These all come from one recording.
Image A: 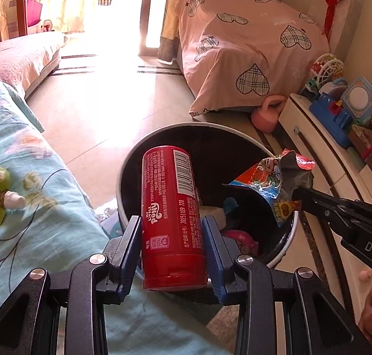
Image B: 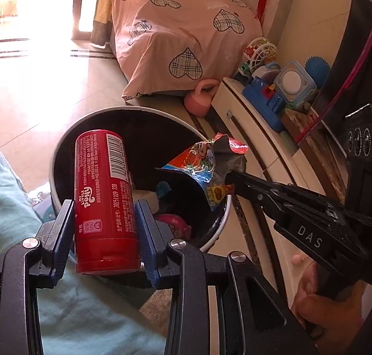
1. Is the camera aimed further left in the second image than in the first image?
no
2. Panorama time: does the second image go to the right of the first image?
yes
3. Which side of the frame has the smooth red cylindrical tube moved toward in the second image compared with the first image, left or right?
left
